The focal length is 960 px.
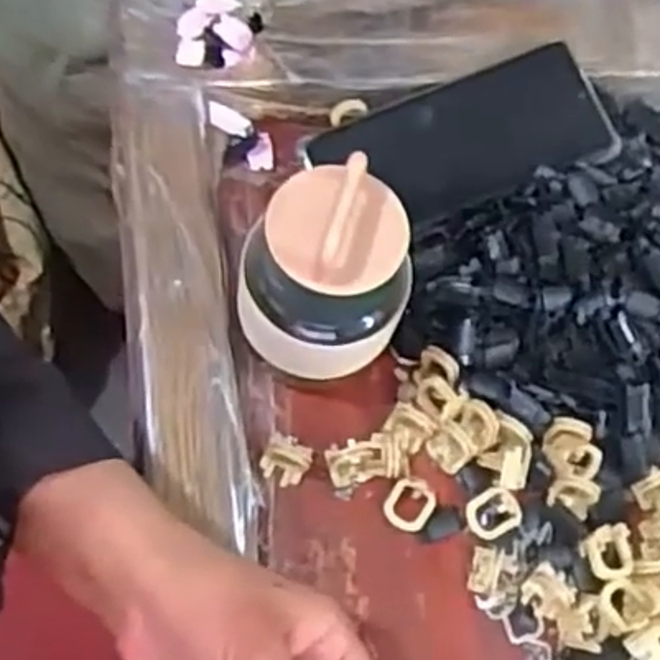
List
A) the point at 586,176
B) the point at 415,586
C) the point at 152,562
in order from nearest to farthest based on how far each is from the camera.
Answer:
the point at 152,562 → the point at 415,586 → the point at 586,176

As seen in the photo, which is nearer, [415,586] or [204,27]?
[415,586]

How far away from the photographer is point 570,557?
46.8 cm

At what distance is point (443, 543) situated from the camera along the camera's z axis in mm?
470

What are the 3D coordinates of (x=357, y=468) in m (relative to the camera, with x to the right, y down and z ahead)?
(0.014, 0.068, 0.475)

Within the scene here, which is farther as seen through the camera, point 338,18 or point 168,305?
point 338,18

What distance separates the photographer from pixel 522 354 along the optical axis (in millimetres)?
486

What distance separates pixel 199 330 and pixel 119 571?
0.478 feet

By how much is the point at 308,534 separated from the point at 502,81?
272 mm

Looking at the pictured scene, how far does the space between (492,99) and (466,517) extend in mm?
232

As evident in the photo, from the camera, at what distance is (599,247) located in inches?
19.68

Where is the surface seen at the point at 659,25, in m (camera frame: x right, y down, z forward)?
(0.199, -0.184, 0.566)

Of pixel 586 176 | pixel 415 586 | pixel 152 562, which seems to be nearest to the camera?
pixel 152 562

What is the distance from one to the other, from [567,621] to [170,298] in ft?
0.813

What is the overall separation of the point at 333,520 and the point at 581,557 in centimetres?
12.4

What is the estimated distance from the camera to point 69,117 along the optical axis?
0.776 meters

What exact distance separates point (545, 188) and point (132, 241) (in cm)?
21.9

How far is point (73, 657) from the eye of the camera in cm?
49.3

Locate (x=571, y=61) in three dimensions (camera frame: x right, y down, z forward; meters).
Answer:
(0.138, -0.153, 0.536)

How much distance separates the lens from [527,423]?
47.7 centimetres

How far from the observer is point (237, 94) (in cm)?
53.5

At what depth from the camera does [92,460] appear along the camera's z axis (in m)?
0.380

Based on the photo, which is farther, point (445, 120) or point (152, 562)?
point (445, 120)
